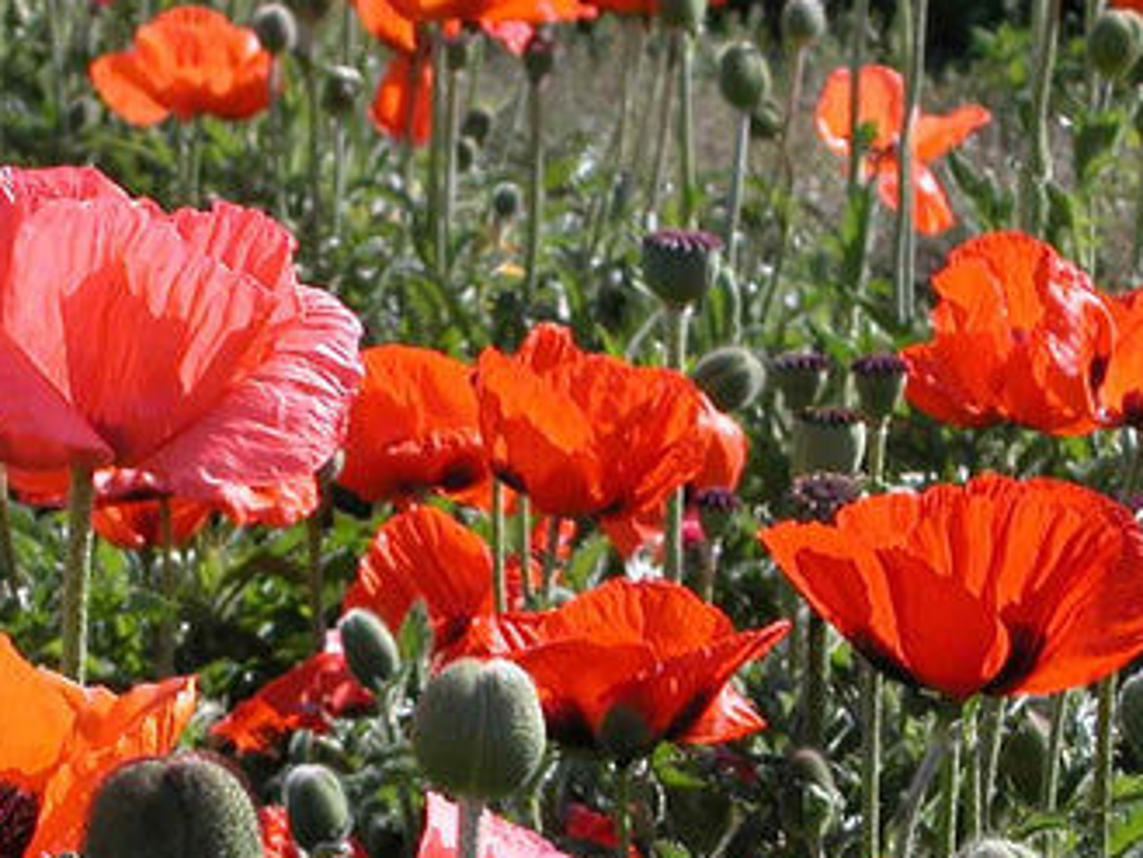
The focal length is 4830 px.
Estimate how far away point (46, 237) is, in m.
1.09
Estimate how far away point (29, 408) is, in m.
1.11
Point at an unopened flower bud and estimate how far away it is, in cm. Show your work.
Position in the image: (481, 731)
Opposite edges: (467, 797), (491, 661)
Apparent size = √((491 - 467)² + (797 - 661)²) = 138 px
Physical size ≈ 3.0 cm
Depth = focal length · physical size / apparent size = 4830 · 3.0 / 138 = 105.0 cm
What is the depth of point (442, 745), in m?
1.06
